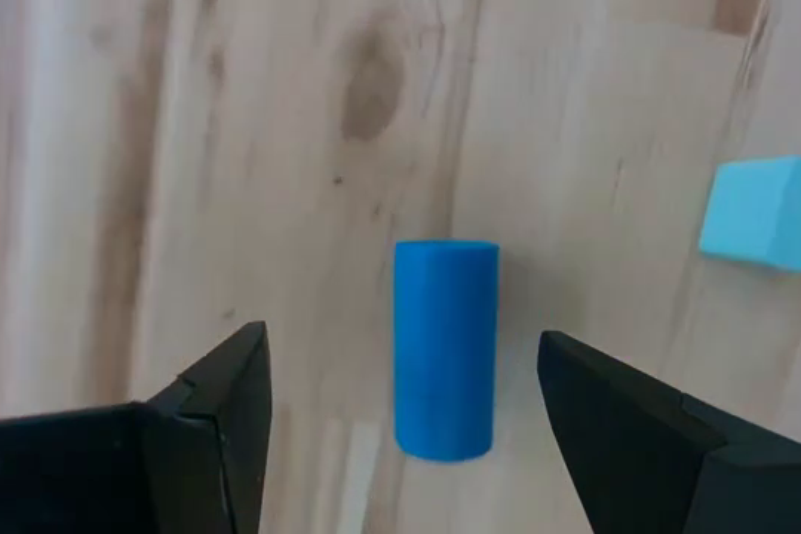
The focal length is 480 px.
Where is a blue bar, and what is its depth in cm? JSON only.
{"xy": [444, 349], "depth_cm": 12.9}
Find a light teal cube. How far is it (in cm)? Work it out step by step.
Position in the image: (791, 215)
Endpoints: (783, 268), (797, 158)
Size in the image = sqrt((797 - 783)**2 + (268 - 158)**2) = 111 px
Actual size ~ 3.0 cm
Depth = focal length * actual size / size in the image = 480 * 3.0 / 111 = 13.0 cm
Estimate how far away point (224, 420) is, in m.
0.064
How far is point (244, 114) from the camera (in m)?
0.155
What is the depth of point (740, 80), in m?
0.153
